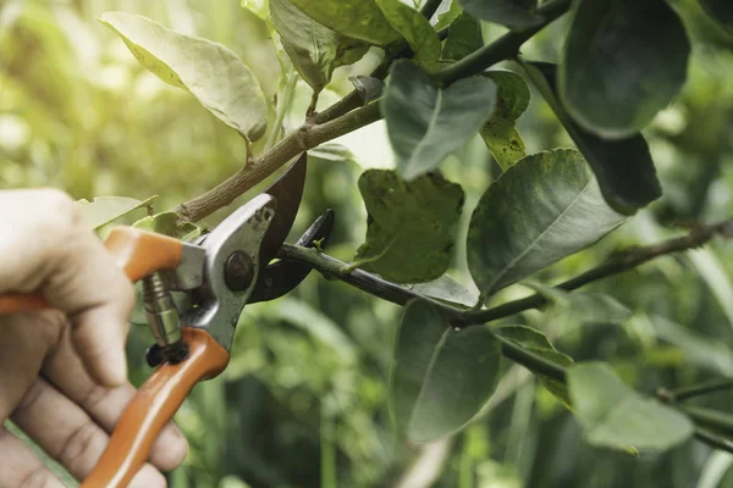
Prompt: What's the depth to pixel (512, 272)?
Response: Around 36.3 cm.

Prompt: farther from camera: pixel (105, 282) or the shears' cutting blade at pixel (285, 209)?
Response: The shears' cutting blade at pixel (285, 209).

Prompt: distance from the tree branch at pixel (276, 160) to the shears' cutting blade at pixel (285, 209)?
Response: Around 2.7 cm.

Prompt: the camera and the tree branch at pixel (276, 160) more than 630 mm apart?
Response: No.

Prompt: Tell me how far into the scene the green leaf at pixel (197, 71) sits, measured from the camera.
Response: Around 40.6 cm.

